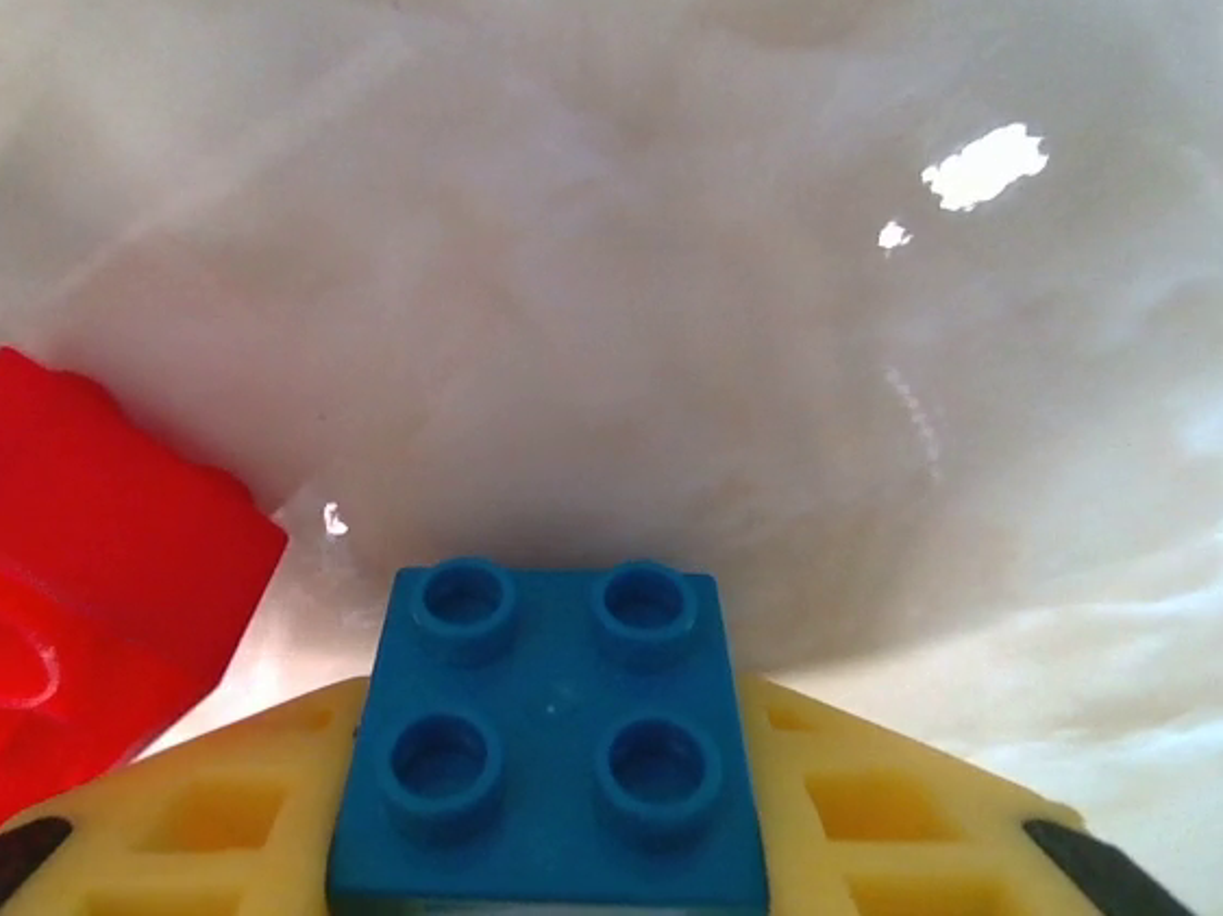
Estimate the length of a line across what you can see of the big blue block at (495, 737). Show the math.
True size ≈ 3.1 cm
Opposite edges: (357, 737), (740, 737)
Size in pixels = 740 − 357 = 383 px
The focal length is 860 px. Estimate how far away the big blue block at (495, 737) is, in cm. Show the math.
Distance = focal length × true size ÷ size in pixels = 860 × 3.1 ÷ 383 = 7.0 cm
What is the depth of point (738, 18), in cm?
6.2
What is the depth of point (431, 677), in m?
0.074
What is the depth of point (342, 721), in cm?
8.0
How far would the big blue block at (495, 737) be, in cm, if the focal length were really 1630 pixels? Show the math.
Distance = focal length × true size ÷ size in pixels = 1630 × 3.1 ÷ 383 = 13.2 cm
